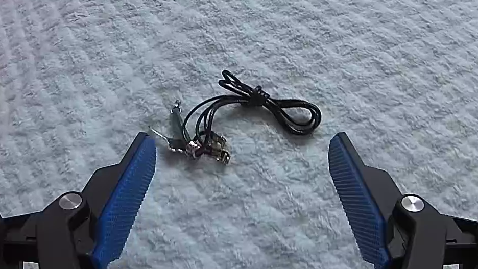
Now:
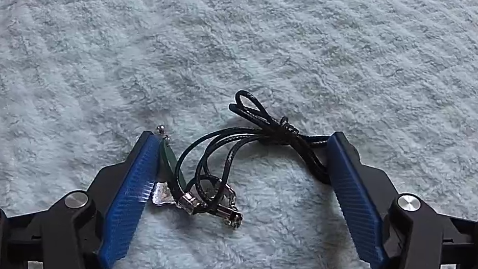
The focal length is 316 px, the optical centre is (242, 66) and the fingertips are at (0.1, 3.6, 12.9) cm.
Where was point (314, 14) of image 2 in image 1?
[284, 13]
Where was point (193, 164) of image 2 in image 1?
[195, 122]
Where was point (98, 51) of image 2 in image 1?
[127, 56]
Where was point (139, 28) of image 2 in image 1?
[155, 37]
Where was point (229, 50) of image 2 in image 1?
[220, 45]
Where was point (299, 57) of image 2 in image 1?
[271, 46]
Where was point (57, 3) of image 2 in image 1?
[92, 25]
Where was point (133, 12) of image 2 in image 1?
[150, 26]
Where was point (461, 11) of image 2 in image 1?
out of view
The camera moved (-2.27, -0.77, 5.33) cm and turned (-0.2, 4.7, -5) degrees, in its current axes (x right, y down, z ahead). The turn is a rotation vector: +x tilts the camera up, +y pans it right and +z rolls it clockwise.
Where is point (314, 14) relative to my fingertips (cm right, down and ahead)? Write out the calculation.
In image 1: (284, 13)
Lens distortion: small
Without the rotation = (284, 13) rotated by (0.2, -4.7, 5) degrees = (262, 15)
Parallax in x = 262 - 314 = -52 px
Pixels from centre = 262 - 242 = 20 px
Depth = (focal length × move right - pixels from centre × move ahead) / parallax = (316 × (-2.27) - 20 × 5.33) / (-52) = (-717.32 - 106.6) / (-52) = -823.92 / (-52) = 15.8 cm
Right of the camera ≈ 3.8 cm
Down from the camera ≈ -2.7 cm
Offset = (right, down, depth) - fingertips = (3.8, -2.7, 15.8) - (0.1, 3.6, 12.9) = (3.7, -6.3, 2.9) cm
Between the fingers? no
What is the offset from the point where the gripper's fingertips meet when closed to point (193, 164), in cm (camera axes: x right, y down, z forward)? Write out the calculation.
In image 1: (195, 122)
Lens distortion: small
Without the rotation = (195, 122) rotated by (0.2, -4.7, 5) degrees = (163, 116)
Parallax in y = 116 - 164 = -48 px
Pixels from centre = 116 - 66 = 50 px
Depth = (focal length × move down - pixels from centre × move ahead) / parallax = (316 × (-0.77) - 50 × 5.33) / (-48) = (-243.32 - 266.5) / (-48) = -509.82 / (-48) = 10.6 cm
Right of the camera = (x - centre x) × depth / focal length = (193 - 242) × 10.6 / 316 = -1.6 cm
Down from the camera = (y - centre y) × depth / focal length = (164 - 66) × 10.6 / 316 = 3.3 cm
Offset = (right, down, depth) - fingertips = (-1.6, 3.3, 10.6) - (0.1, 3.6, 12.9) = (-1.7, -0.3, -2.3) cm
Between the fingers? yes
